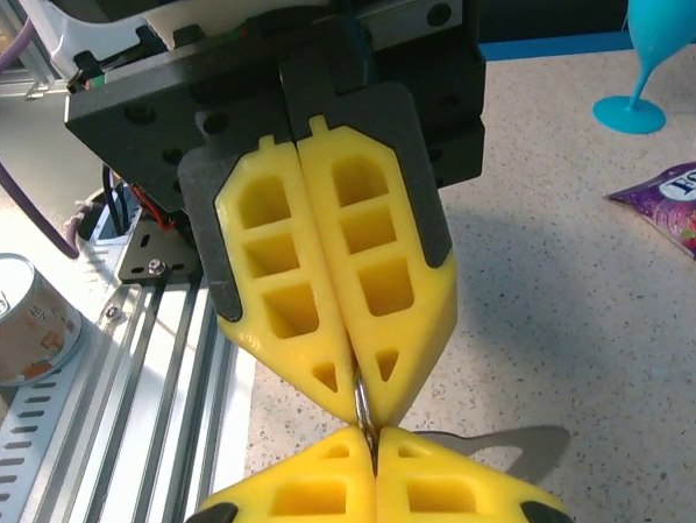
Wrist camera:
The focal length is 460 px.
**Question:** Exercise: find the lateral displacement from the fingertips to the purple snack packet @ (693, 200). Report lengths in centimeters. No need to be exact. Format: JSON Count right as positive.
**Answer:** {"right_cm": 26}

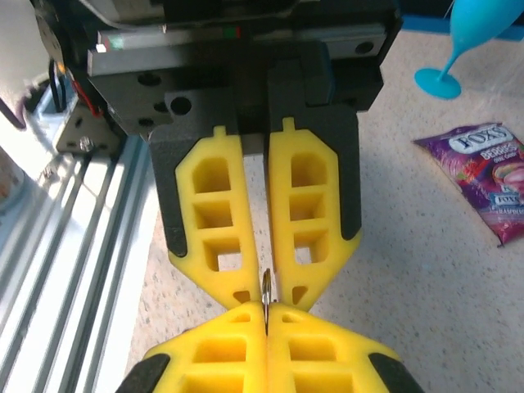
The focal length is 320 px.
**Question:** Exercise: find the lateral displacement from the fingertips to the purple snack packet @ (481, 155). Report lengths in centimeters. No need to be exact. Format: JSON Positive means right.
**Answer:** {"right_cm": 26}

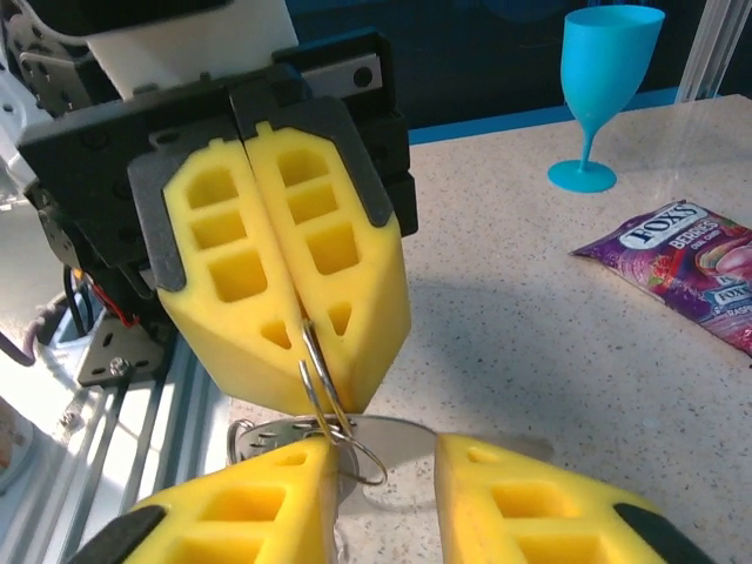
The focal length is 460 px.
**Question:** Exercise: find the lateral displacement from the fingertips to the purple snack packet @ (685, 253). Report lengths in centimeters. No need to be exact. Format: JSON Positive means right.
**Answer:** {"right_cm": 25}

